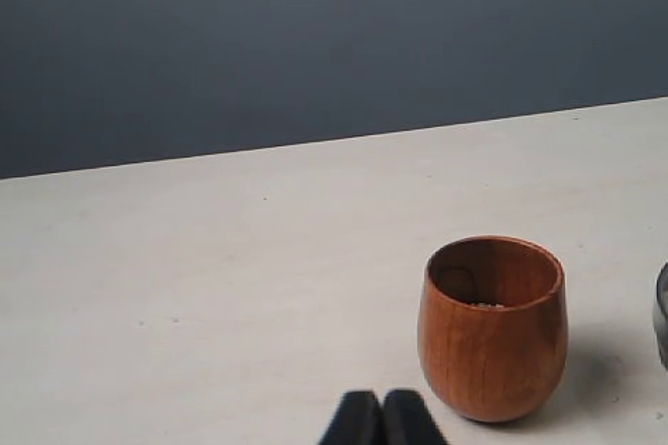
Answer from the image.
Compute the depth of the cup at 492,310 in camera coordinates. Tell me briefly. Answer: Roughly 12.3 in from the viewpoint.
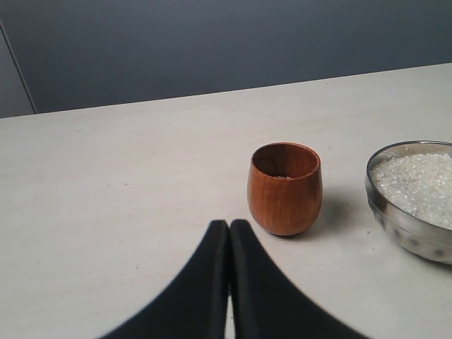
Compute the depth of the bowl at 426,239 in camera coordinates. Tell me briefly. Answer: Roughly 11.2 in from the viewpoint.
